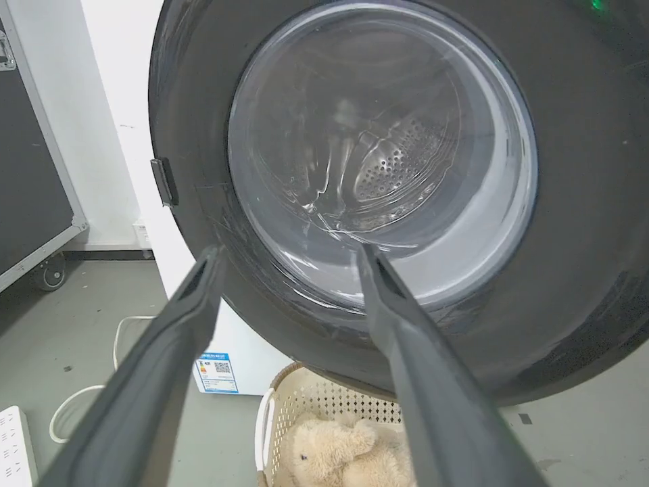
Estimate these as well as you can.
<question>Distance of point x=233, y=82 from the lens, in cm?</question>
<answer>The depth is 37.1 centimeters.</answer>
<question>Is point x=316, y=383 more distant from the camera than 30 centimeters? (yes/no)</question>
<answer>yes</answer>
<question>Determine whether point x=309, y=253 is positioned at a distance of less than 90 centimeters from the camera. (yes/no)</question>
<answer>yes</answer>
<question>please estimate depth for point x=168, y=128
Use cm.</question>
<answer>Depth: 36.5 centimeters.</answer>
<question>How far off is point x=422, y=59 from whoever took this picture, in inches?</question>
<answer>I'd say 14.5 inches.</answer>
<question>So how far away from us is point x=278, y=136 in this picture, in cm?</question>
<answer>Roughly 42.0 centimeters.</answer>
